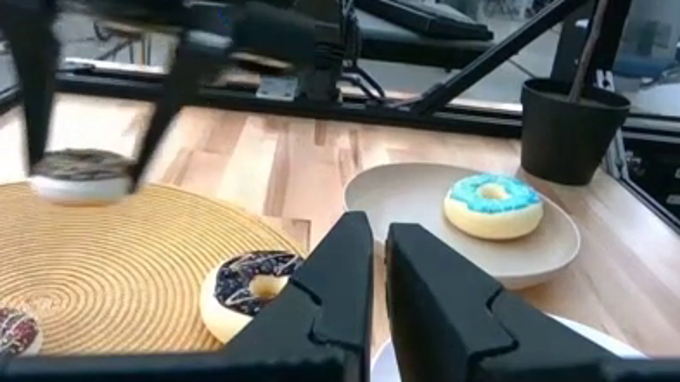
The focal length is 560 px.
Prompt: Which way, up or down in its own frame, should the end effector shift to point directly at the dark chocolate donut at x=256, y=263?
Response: down

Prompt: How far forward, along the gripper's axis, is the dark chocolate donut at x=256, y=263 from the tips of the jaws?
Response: around 22.2 cm

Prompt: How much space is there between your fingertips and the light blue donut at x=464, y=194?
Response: around 41.8 cm

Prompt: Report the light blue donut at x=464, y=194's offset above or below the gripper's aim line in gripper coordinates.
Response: 16.5 cm down

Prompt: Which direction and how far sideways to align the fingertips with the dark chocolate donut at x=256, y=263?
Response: 6.1 cm to the left

